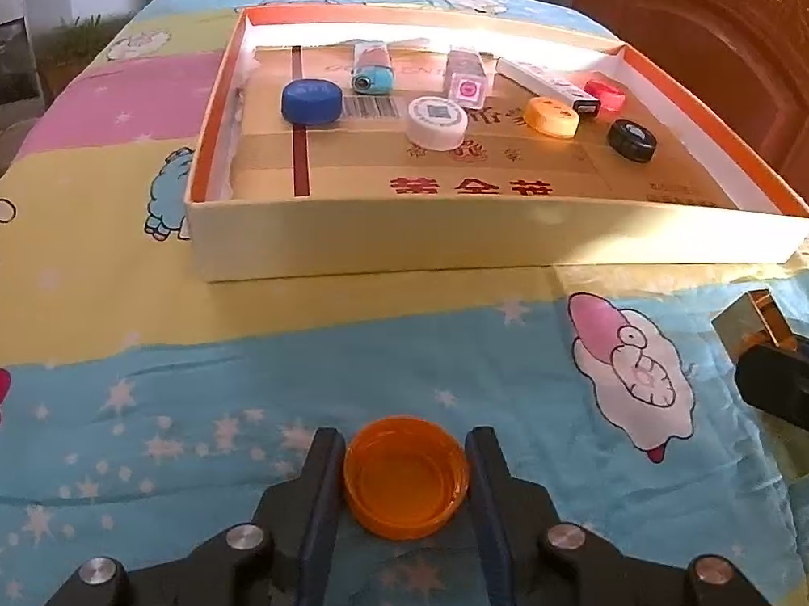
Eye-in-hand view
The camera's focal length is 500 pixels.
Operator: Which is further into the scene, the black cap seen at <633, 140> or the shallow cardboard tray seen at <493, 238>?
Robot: The black cap, by depth.
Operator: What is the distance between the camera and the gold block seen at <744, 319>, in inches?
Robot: I'd say 5.0 in.
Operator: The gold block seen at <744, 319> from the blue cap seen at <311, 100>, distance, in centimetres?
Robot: Roughly 19.9 cm.
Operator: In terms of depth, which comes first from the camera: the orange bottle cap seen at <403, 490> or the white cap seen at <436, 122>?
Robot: That's the orange bottle cap.
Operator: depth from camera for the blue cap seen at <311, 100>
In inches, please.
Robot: Depth: 8.4 in.
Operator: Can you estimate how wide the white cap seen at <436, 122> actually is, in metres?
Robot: The white cap seen at <436, 122>: about 0.029 m.
